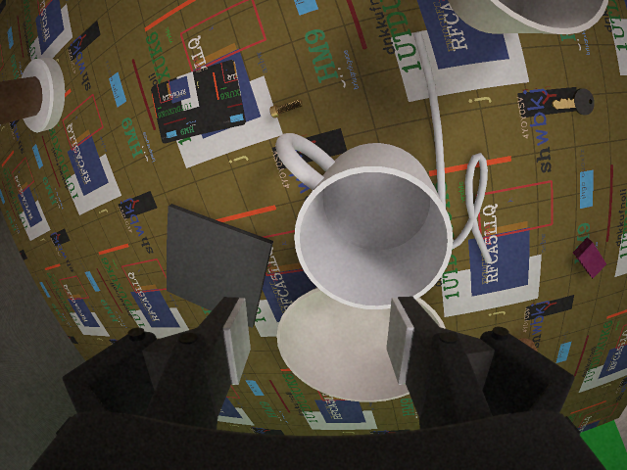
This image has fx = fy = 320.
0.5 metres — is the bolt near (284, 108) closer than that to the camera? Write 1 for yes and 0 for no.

1

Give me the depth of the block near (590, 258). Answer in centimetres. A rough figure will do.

Approximately 20 centimetres

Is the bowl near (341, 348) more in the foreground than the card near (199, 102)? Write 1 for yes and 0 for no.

0

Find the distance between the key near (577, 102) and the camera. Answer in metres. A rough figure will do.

Approximately 0.16 metres

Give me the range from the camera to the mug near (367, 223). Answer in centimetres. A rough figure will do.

Approximately 24 centimetres

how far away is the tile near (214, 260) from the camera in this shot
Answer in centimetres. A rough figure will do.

Approximately 29 centimetres

